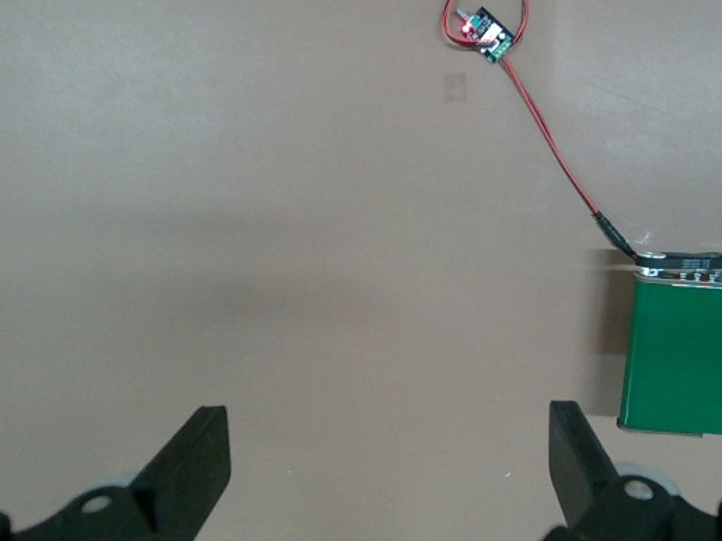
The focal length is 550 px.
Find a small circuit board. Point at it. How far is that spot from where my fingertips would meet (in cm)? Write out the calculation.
Where the fingertips would meet: pixel (392, 416), depth ≈ 16.4 cm
Small circuit board: pixel (480, 25), depth ≈ 55.1 cm
Forward = object depth − fingertip depth = 55.1 − 16.4 = 38.7 cm
Right of the fingertips ≈ 6.5 cm
Down from the fingertips ≈ -25.0 cm
Straight-line distance = √(forward² + right² + down²) = √(38.7² + 6.5² + (-25.0)²) = 46.5 cm
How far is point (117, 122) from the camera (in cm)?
57.6
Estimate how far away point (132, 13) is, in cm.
56.2
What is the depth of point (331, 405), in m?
0.61
